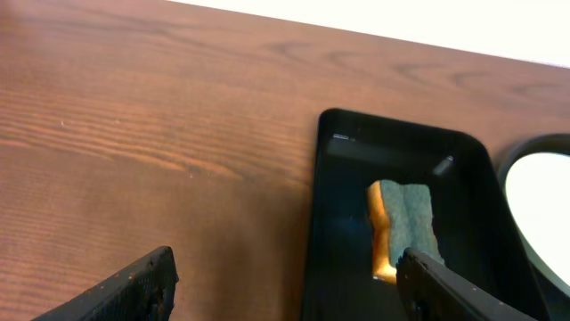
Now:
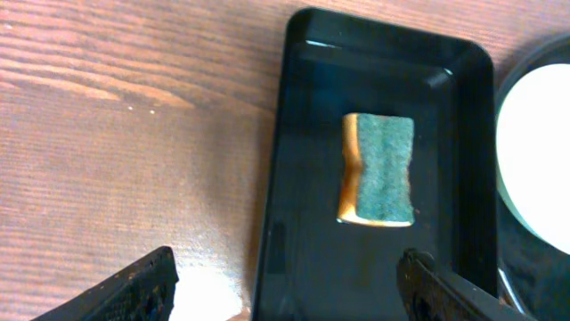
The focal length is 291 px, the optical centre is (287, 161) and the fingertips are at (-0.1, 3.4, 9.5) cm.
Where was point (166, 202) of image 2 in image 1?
[211, 253]
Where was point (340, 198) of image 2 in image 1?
[373, 258]
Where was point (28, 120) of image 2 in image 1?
[113, 182]
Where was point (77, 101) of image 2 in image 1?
[153, 170]
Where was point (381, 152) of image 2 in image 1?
[405, 212]
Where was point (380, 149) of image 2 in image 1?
[404, 209]
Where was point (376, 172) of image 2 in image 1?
[403, 228]
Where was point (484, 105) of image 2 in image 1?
[488, 177]
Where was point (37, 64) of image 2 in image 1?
[130, 144]
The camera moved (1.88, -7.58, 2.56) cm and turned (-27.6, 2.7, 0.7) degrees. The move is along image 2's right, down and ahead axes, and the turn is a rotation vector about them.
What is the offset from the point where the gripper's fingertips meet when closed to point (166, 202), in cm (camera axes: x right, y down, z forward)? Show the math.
Same point in image 1: (211, 253)
Lens distortion: small
Corrected for the turn = (211, 253) rotated by (27.6, -2.7, -0.7) degrees = (199, 111)
Disparity in y = 111 - 202 = -91 px
Pixels from centre = 111 - 161 = -50 px
Depth = (focal length · move down - pixels from centre · move ahead) / disparity = (291 · (-7.58) - (-50) · 2.56) / (-91) = (-2205.78 - (-128)) / (-91) = -2077.78 / (-91) = 22.8 cm
Right of the camera ≈ -9.7 cm
Down from the camera ≈ 3.3 cm
From the fingertips = (right, down, depth) - fingertips = (-9.7, 3.3, 22.8) - (-0.1, 3.4, 9.5) = (-9.6, -0.1, 13.3) cm
Between the fingers? no
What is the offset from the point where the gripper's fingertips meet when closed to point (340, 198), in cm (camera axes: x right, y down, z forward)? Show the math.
Same point in image 1: (373, 258)
Lens distortion: small
Corrected for the turn = (373, 258) rotated by (27.6, -2.7, -0.7) degrees = (355, 113)
Disparity in y = 113 - 198 = -85 px
Pixels from centre = 113 - 161 = -48 px
Depth = (focal length · move down - pixels from centre · move ahead) / disparity = (291 · (-7.58) - (-48) · 2.56) / (-85) = (-2205.78 - (-122.88)) / (-85) = -2082.9 / (-85) = 24.5 cm
Right of the camera = (x - centre x) · depth / focal length = (340 - 287) · 24.5 / 291 = 4.5 cm
Down from the camera = (y - centre y) · depth / focal length = (198 - 161) · 24.5 / 291 = 3.1 cm
From the fingertips = (right, down, depth) - fingertips = (4.5, 3.1, 24.5) - (-0.1, 3.4, 9.5) = (4.6, -0.3, 15.0) cm
Between the fingers? no
